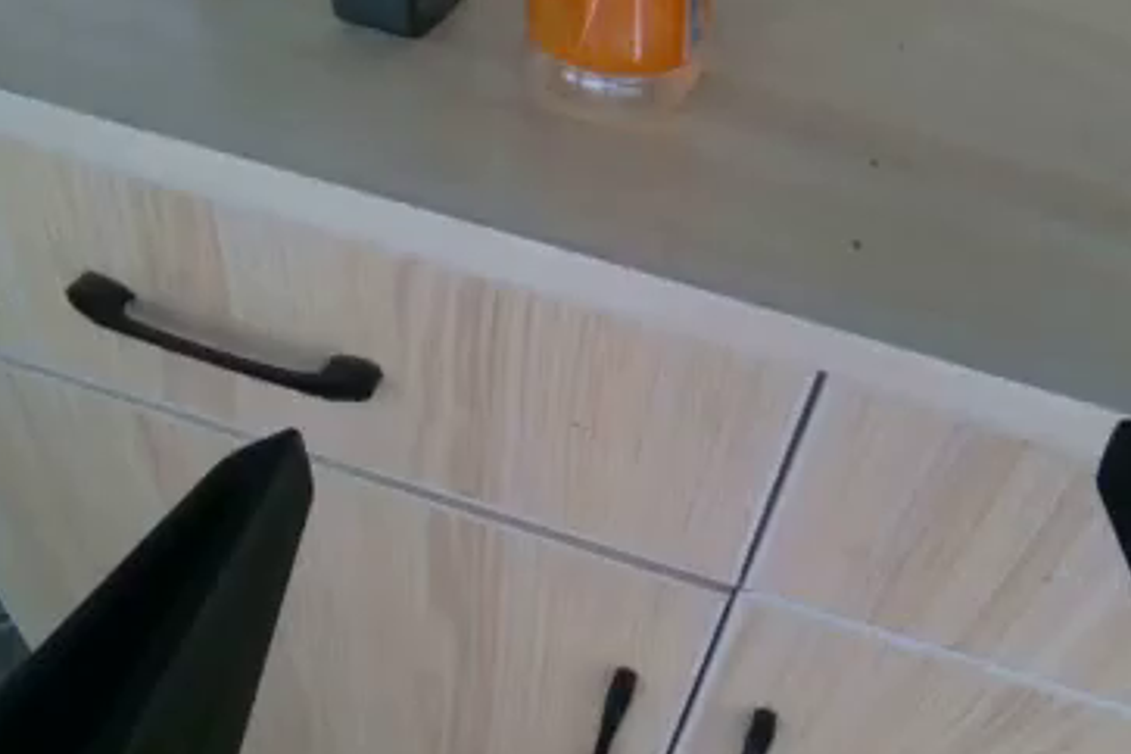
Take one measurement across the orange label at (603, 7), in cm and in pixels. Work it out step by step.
Actual size ≈ 6.6 cm
Endpoints: (528, 7), (708, 7)
Apparent size = 708 - 528 = 180 px
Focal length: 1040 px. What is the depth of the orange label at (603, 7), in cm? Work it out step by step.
Distance = focal length · actual size / apparent size = 1040 · 6.6 / 180 = 38.1 cm
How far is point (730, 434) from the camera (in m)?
0.391
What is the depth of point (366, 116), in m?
0.365
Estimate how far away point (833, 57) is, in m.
0.431
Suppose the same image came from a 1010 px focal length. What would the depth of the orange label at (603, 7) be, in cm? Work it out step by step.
Distance = focal length · actual size / apparent size = 1010 · 6.6 / 180 = 37.0 cm
